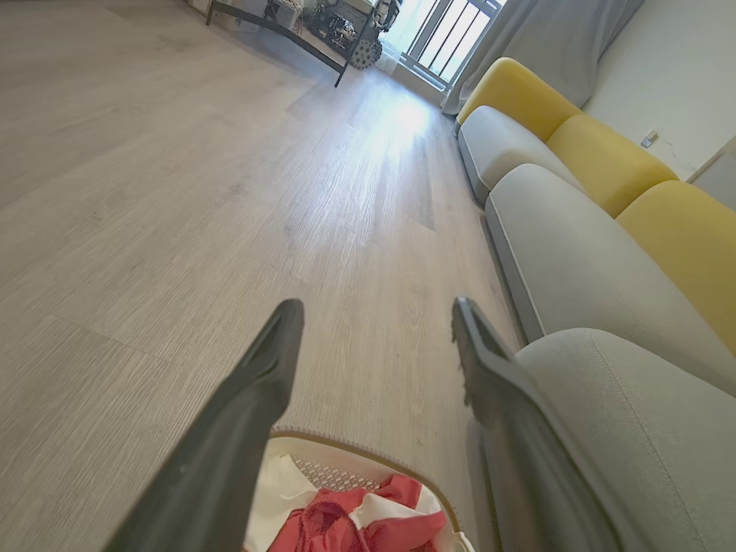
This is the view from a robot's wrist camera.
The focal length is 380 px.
1. Estimate depth: point [573, 224].
a. 1.19 m
b. 2.33 m
a
2. Distance from point [688, 58] to point [706, 216]?
a. 3.13 m
b. 0.43 m
c. 1.62 m
d. 0.84 m
c
3. In this picture, how far from the camera is point [356, 265]?
a. 1.85 m
b. 3.34 m
c. 0.57 m
d. 1.03 m
d
4. Can you tell if point [262, 267] is closer to the camera than point [706, 216]?
a. Yes
b. No
a
5. What is the depth value of point [688, 58]?
a. 4.07 m
b. 2.19 m
c. 1.18 m
d. 0.64 m
b
